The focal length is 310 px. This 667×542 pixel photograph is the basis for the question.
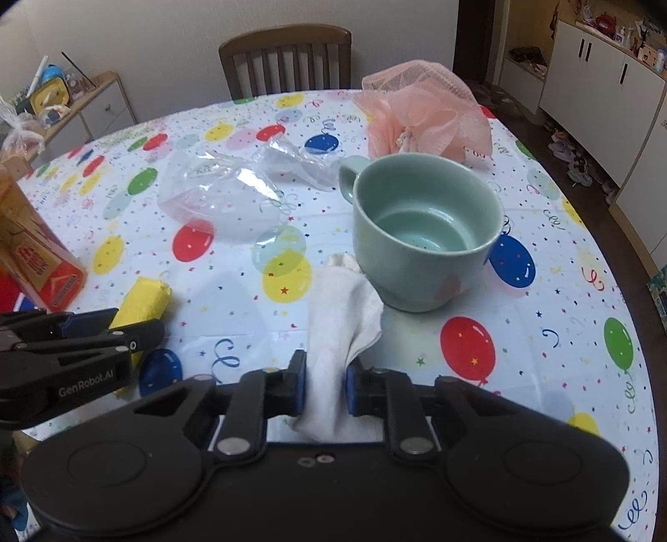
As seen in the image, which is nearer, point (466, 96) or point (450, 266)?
point (450, 266)

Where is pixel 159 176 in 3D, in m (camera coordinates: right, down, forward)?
(-0.199, -0.127, 0.315)

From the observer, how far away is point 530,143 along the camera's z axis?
160.4cm

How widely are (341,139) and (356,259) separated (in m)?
0.200

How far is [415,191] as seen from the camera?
19.5cm

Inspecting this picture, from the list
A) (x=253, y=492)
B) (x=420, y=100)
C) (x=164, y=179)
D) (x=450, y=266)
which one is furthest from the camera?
(x=164, y=179)

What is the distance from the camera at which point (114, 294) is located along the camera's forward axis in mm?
224

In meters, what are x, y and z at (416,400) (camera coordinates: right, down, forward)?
(0.026, 0.033, 0.082)

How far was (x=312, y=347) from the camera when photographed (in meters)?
0.134

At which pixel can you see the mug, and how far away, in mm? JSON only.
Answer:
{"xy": [425, 234], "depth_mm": 216}

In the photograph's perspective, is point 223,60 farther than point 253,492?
Yes

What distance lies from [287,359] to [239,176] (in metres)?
0.162

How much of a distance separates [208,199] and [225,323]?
0.374ft

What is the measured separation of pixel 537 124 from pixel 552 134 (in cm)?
15.3

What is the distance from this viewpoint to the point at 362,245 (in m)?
0.167

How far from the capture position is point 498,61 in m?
1.862

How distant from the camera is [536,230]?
23.5 cm

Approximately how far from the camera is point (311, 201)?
0.266 m
